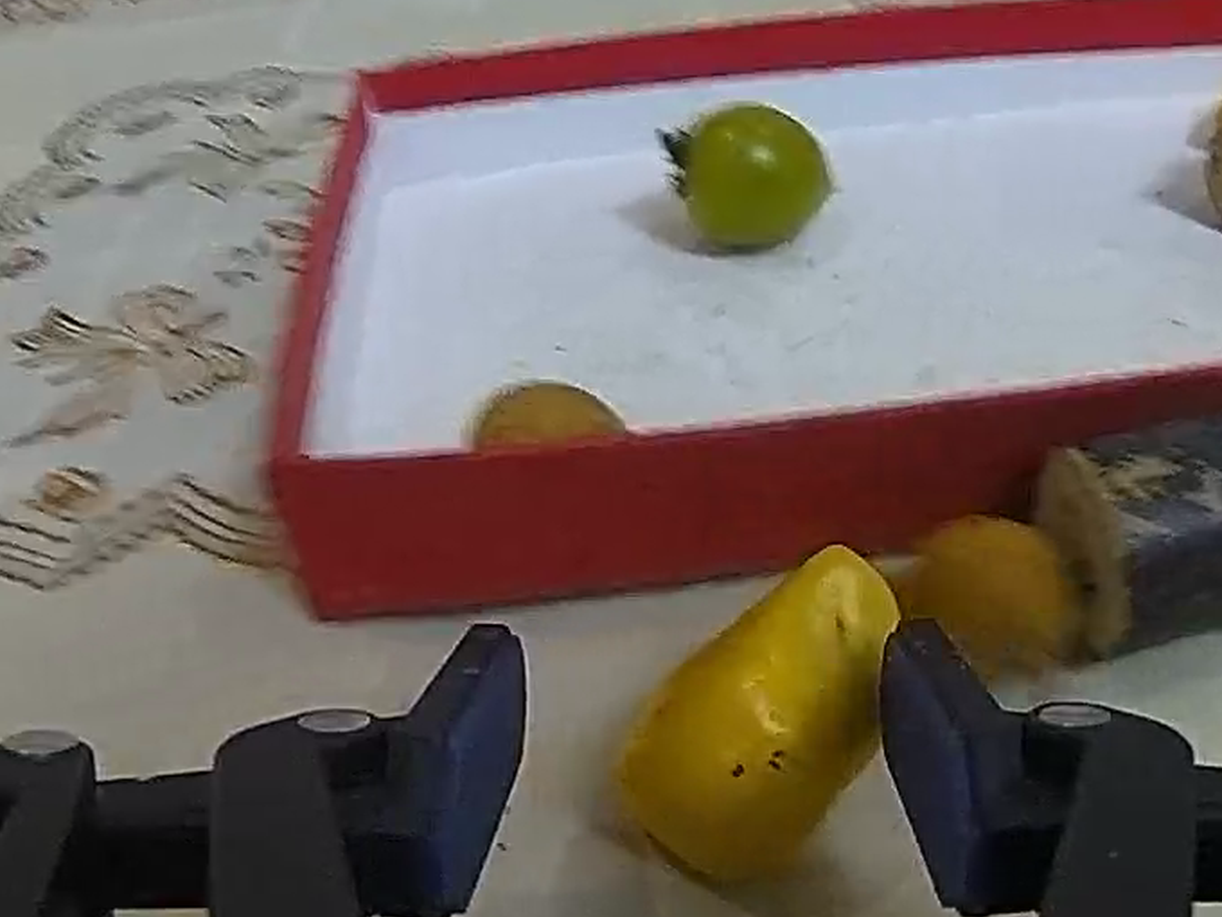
Scanning this photo from bottom to top, which of the green tomato @ (746, 166) or the yellow fruit @ (757, 732) do you reach last?

The green tomato

With one ping from a sonar on the camera, would it pick up the echo off the yellow fruit @ (757, 732) before the one off the green tomato @ (746, 166)?

Yes

When the red tray @ (398, 531) is dragged toward the photo's centre, which side of it leads, right or left?

Right

To touch the yellow fruit @ (757, 732), would the camera have to travel farther than the green tomato @ (746, 166) is from it?

No

